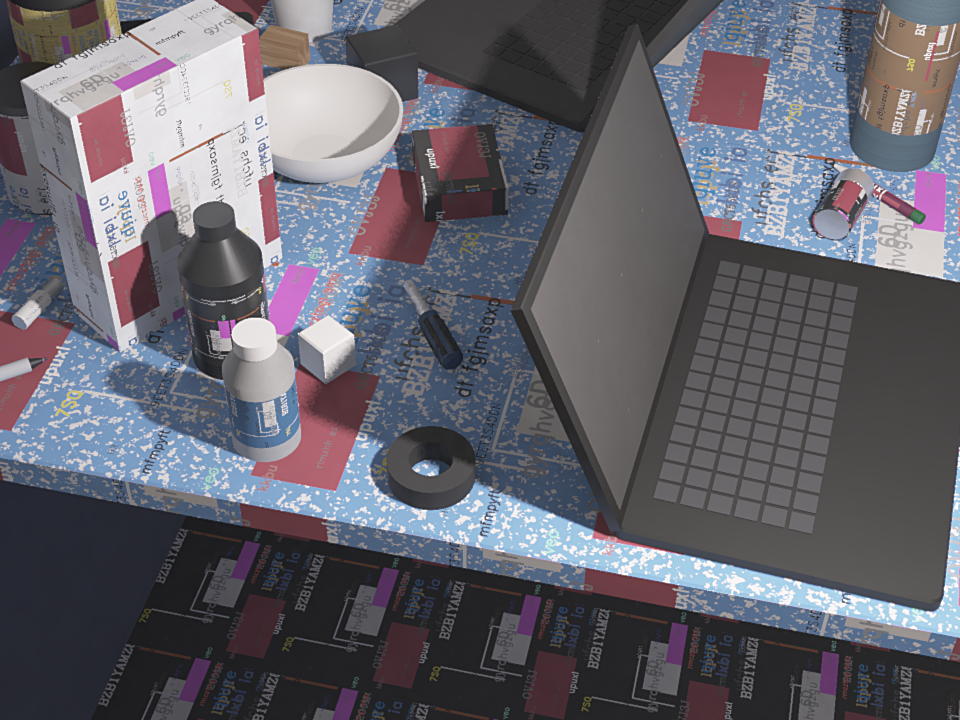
The block seen at (x=284, y=48) — depth? Give it in metres. Roughly is fine. Number only.
1.5
how about the pen seen at (x=893, y=201), is it farther than 0.8 metres from the camera
(yes/no)
Yes.
Between the block seen at (x=284, y=48) and the bowl seen at (x=330, y=121), how far is it? Give it in metres. Roughly is fine. Number only.
0.1
Which of these two is further from the camera: pixel (x=689, y=606), the bowl seen at (x=330, y=121)?
bowl seen at (x=330, y=121)
How much distance separates the camera from pixel (x=534, y=486)? Give it in metres. Roughly is fine. Number only.
1.1
whats closer to the camera pixel (x=902, y=46) or pixel (x=608, y=207)
pixel (x=608, y=207)
how far is it the pen seen at (x=893, y=201) to pixel (x=850, y=459)
Give it in metres. Roughly is fine. Number only.
0.3
